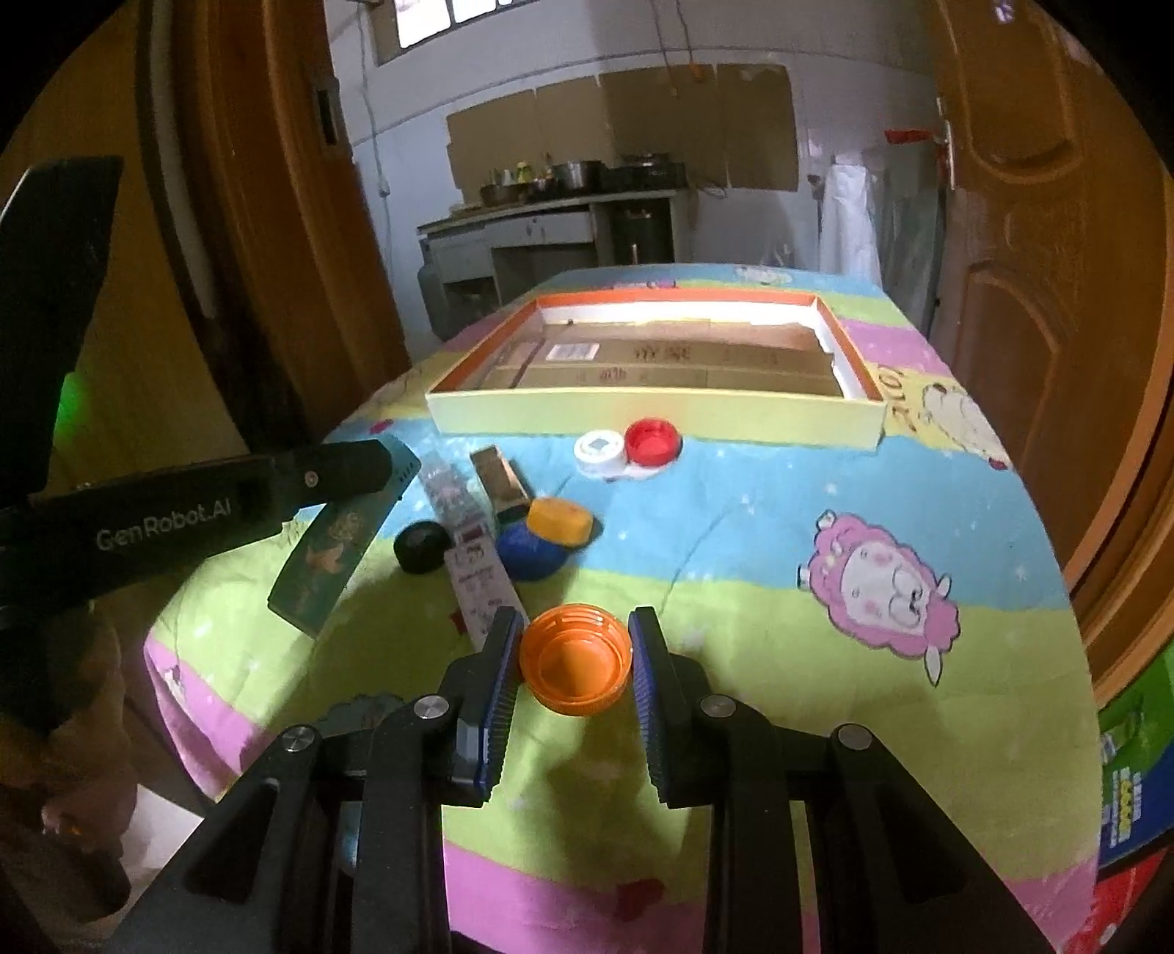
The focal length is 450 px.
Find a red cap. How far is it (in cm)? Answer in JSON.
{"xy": [650, 442], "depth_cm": 26.2}
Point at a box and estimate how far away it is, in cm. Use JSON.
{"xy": [764, 365], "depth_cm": 31.8}
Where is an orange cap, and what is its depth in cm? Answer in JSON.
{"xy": [577, 650], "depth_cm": 11.5}
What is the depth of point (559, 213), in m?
1.56
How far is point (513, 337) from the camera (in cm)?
41.3
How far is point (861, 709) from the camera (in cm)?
12.6
